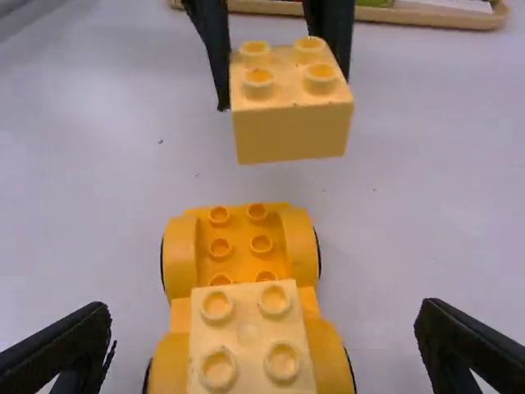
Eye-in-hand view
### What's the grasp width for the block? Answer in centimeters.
3cm.

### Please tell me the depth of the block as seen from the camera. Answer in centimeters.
9cm.

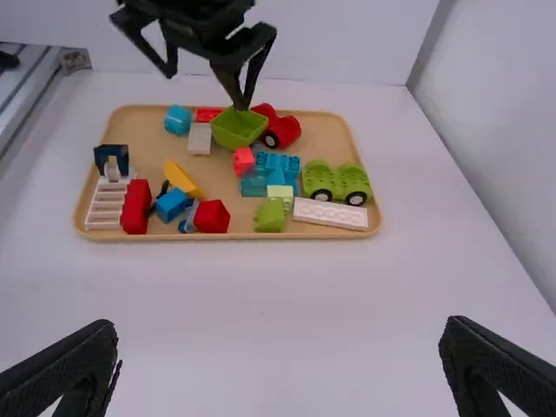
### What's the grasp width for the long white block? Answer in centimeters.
3cm.

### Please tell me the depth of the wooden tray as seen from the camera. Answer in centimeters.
42cm.

